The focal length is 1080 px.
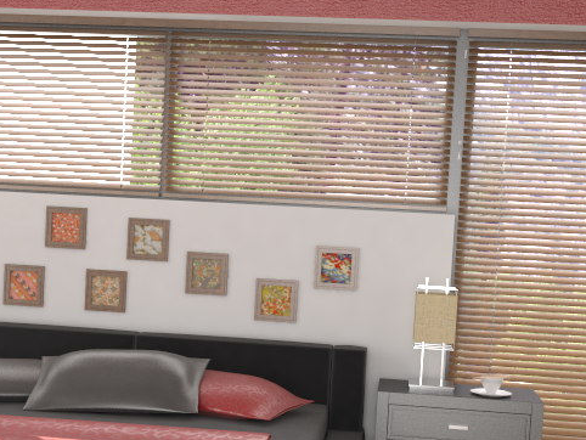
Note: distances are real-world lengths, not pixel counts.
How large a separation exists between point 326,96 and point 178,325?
1.34 meters

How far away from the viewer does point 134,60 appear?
5458mm

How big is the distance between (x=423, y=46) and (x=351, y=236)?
104 cm

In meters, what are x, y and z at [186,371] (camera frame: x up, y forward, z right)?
(-0.63, 4.48, -0.45)

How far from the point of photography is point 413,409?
4.58 metres

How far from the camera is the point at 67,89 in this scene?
218 inches

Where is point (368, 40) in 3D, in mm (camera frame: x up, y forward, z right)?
(871, 5331, 369)

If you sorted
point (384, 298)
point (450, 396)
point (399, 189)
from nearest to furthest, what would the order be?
point (450, 396), point (384, 298), point (399, 189)

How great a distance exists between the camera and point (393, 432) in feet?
15.1

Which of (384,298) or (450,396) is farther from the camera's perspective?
(384,298)

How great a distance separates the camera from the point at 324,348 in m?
4.89

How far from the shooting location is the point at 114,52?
5.47 metres

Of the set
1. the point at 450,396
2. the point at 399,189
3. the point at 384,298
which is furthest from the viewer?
the point at 399,189

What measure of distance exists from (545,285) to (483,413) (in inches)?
37.8

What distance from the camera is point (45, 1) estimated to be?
532 centimetres

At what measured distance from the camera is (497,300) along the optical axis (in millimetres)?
5255

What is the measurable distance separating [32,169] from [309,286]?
1575 millimetres

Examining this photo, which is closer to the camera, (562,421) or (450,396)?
(450,396)

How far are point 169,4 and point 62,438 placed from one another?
2388 millimetres

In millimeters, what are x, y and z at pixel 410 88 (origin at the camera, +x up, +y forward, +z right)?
(646, 5376, 576)

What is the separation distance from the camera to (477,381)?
528cm

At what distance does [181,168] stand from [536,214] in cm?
176

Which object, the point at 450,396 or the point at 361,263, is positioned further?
the point at 361,263
